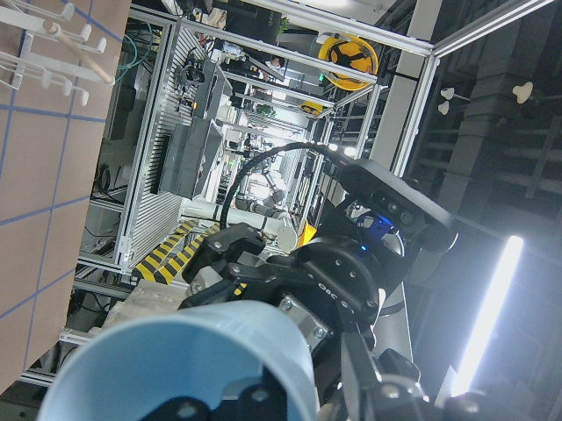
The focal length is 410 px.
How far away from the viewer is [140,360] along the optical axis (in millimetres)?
159

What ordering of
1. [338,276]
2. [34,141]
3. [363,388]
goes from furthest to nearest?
[34,141] > [338,276] > [363,388]

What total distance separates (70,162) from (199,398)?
3.721 feet

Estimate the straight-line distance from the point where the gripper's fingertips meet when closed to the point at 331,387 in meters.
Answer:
0.064

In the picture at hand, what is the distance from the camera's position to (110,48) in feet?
3.667

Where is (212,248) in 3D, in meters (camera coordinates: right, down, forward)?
(-0.040, 0.021, 0.228)

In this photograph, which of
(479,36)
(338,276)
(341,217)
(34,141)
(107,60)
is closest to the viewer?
(338,276)

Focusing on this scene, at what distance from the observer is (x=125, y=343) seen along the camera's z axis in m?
0.153

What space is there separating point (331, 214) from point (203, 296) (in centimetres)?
13.7

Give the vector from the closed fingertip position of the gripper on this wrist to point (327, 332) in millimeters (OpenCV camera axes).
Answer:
(11, 8, 59)

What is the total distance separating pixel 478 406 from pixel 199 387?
7.6 centimetres

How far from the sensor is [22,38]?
0.756 meters

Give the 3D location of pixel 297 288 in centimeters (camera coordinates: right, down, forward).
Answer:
(0.8, 4.5, 24.2)

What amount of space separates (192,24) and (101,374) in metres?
1.881

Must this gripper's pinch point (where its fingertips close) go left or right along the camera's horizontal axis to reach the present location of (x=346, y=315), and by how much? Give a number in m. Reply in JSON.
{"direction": "right", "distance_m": 0.025}

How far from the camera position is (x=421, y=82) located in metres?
1.351

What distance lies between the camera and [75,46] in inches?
24.24

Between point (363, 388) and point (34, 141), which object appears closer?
point (363, 388)

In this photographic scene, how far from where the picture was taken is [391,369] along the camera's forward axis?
0.508ft

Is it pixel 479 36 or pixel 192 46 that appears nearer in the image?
pixel 479 36

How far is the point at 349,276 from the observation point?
25.9cm

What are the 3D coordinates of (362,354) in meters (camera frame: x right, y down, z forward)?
(0.028, 0.050, 0.142)

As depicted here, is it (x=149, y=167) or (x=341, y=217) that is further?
(x=149, y=167)

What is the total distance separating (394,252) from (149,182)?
186.0cm

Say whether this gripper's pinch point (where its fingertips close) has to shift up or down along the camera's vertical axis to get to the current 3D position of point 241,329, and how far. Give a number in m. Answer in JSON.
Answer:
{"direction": "up", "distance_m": 0.021}

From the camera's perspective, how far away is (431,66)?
4.206ft

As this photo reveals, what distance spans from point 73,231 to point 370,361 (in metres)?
1.270
